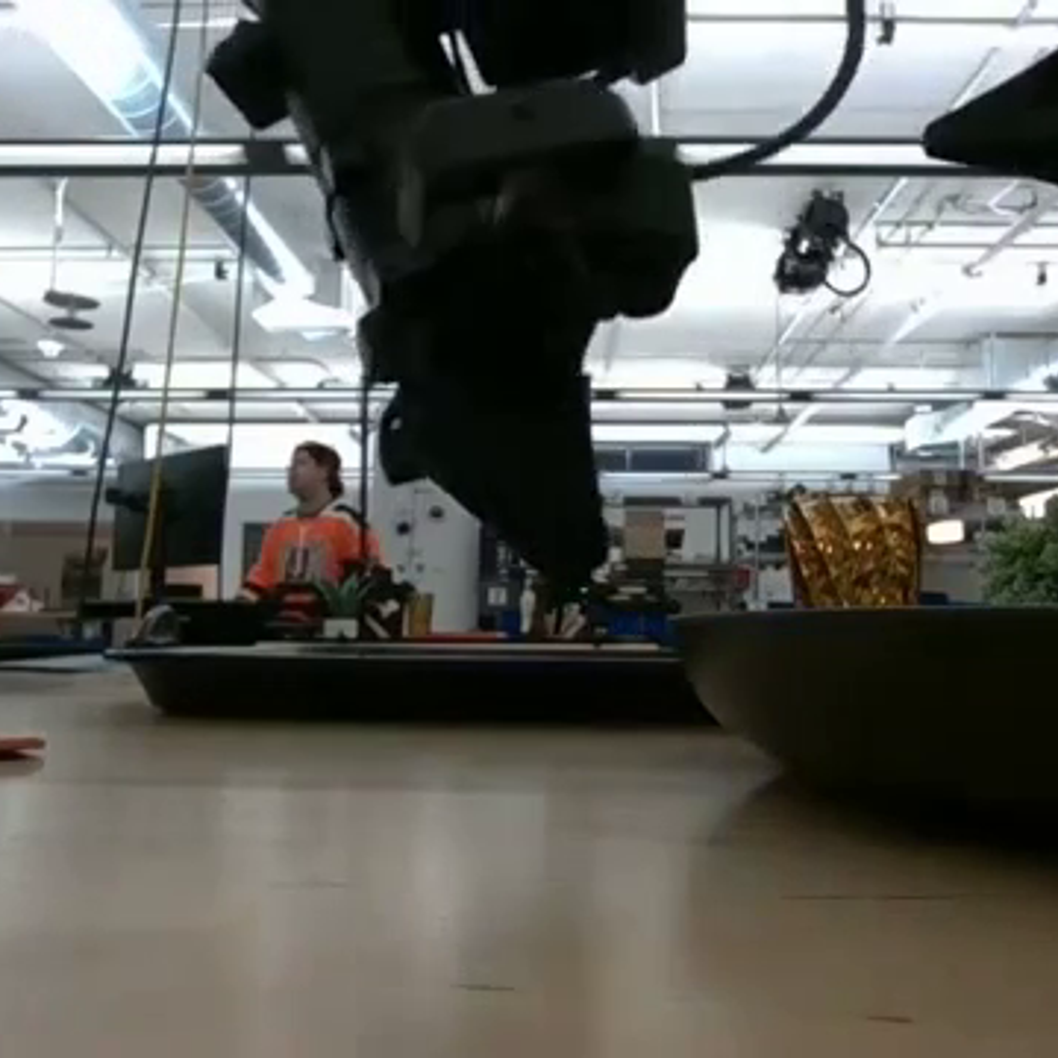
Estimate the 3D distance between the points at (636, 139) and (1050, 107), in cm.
27.0
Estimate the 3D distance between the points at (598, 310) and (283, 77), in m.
0.138
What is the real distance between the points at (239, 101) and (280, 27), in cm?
3.4
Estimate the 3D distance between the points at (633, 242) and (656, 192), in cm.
1.6
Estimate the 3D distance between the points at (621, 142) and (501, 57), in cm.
12.1
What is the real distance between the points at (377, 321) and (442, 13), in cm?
12.1
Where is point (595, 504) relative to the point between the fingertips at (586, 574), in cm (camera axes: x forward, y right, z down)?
-1.3, 0.2, -2.0
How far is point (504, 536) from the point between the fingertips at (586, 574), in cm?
3.2
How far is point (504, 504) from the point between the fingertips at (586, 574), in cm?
3.7
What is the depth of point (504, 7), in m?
0.292
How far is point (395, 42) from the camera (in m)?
0.296
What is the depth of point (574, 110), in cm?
21.6
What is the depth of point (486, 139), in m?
0.210
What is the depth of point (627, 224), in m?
0.294
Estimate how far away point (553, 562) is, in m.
0.292
